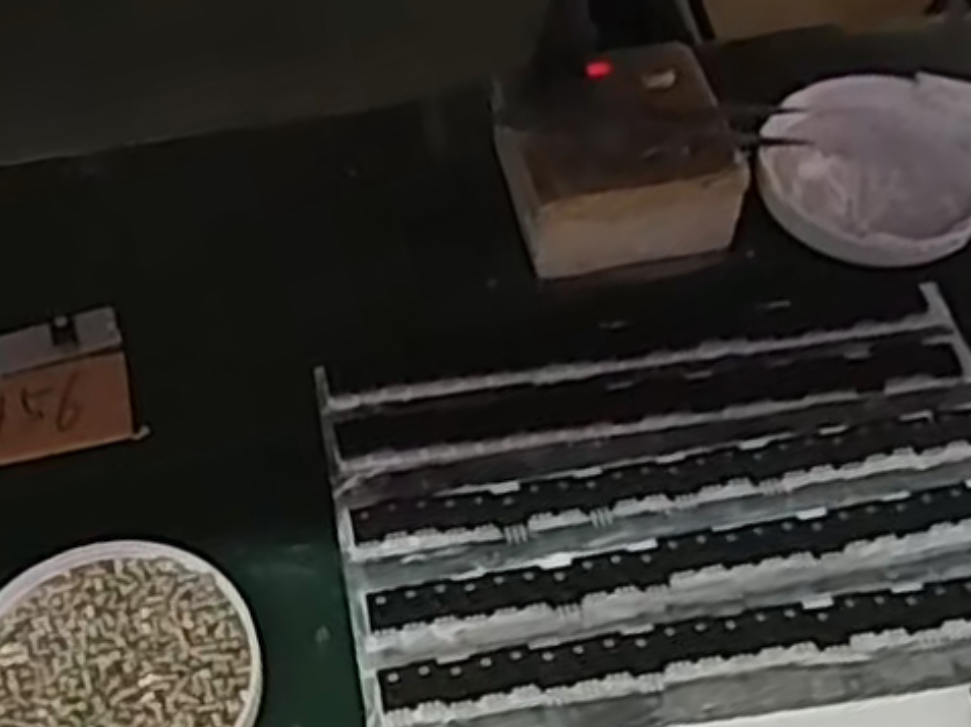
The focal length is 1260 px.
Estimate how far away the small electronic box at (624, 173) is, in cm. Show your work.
Edges: (518, 224), (747, 159)
Actual size: about 9.9 cm
Apparent size = sqrt((747 - 518)^2 + (224 - 159)^2) = 238 px
Distance = focal length * actual size / apparent size = 1260 * 9.9 / 238 = 52.4 cm
